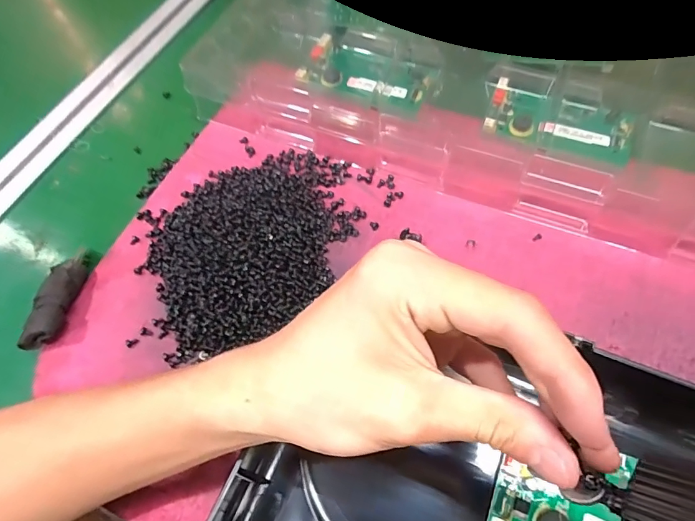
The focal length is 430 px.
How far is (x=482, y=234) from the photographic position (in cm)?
28.9

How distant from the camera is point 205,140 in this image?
338mm

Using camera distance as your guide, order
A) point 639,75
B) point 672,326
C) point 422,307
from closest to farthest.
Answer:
1. point 422,307
2. point 672,326
3. point 639,75

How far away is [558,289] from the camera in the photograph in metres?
0.27

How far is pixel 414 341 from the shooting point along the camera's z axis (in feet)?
0.46

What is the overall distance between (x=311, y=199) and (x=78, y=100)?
9.51 inches

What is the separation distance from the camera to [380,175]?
0.31 metres

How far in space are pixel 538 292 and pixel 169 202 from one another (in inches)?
10.05

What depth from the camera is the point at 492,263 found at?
278 mm

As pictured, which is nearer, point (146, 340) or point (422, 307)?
point (422, 307)

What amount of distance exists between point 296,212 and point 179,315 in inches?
3.84

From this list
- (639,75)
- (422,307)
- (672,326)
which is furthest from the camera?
(639,75)

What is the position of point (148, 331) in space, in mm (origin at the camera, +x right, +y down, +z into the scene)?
(-122, 43, 271)

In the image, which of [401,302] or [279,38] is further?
[279,38]

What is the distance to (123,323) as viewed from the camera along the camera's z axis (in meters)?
0.27

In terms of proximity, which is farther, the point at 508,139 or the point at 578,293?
the point at 508,139

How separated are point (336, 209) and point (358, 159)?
4.5 cm

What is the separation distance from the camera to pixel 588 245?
0.28 m

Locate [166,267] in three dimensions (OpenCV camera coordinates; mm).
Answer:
(-116, 4, 285)

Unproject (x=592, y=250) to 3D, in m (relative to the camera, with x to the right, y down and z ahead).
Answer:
(0.160, -0.006, 0.278)

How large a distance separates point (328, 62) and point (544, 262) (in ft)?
0.77

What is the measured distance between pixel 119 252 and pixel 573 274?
0.30m

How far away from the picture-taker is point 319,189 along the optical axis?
1.020 ft
